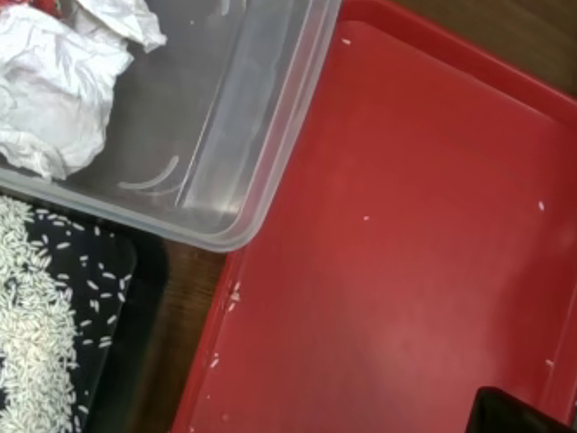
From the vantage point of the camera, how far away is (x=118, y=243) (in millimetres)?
313

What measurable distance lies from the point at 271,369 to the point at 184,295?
75mm

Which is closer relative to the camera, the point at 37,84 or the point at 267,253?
the point at 37,84

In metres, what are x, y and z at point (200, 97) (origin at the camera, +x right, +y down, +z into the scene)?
(-0.053, -0.070, 0.330)

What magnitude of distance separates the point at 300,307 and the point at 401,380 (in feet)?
0.311

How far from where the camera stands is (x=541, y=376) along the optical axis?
0.456 m

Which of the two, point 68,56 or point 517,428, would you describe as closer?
point 517,428

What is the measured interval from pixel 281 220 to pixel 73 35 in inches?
6.53

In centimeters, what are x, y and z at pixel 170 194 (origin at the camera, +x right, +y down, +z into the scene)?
(-7.0, -1.3, 32.4)

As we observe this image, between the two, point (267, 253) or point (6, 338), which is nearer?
point (6, 338)

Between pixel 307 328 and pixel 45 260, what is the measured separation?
0.169 meters

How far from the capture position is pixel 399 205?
39.5 centimetres

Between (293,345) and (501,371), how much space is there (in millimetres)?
171

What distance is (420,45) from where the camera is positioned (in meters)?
0.394

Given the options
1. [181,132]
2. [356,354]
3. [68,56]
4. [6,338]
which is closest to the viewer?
[68,56]

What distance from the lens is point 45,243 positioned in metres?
0.294

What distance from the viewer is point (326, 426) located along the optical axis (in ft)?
1.237

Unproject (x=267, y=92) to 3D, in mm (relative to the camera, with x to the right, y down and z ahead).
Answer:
(-14, -73, 336)

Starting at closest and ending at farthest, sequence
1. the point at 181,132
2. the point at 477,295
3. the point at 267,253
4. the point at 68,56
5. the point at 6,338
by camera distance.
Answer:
the point at 68,56, the point at 6,338, the point at 181,132, the point at 267,253, the point at 477,295

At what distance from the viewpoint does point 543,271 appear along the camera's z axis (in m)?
0.452

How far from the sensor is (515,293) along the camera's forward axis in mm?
441

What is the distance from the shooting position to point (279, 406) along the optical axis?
0.361m
